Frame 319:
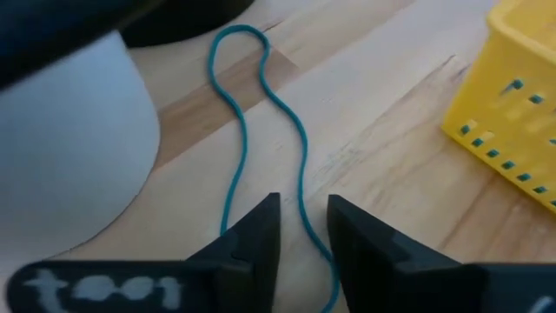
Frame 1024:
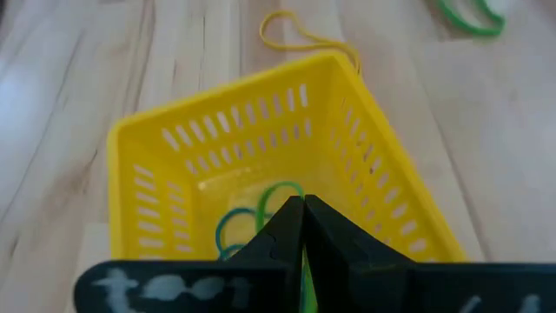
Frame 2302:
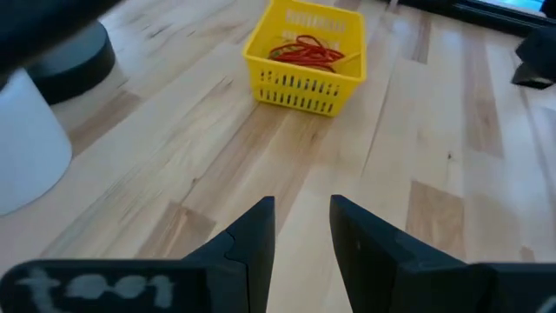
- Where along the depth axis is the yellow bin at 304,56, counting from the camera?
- 13.0 in.
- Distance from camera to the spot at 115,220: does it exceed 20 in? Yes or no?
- No.
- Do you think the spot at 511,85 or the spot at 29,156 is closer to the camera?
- The spot at 29,156.
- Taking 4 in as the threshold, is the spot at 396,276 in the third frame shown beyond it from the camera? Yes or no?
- No.
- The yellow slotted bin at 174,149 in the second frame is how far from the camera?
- 5.7 in.
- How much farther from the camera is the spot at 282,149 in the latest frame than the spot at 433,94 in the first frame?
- 5.2 in.
